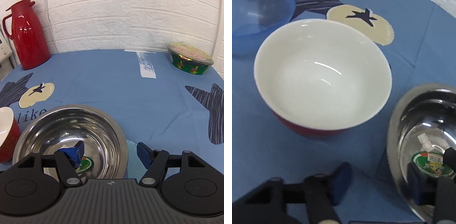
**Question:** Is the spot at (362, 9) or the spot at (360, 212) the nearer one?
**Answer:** the spot at (360, 212)

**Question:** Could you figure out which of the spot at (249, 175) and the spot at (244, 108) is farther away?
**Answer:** the spot at (244, 108)

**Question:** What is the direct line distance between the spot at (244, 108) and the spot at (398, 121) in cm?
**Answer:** 13.7 centimetres

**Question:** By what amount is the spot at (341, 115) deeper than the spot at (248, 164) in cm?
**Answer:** 3.2 centimetres

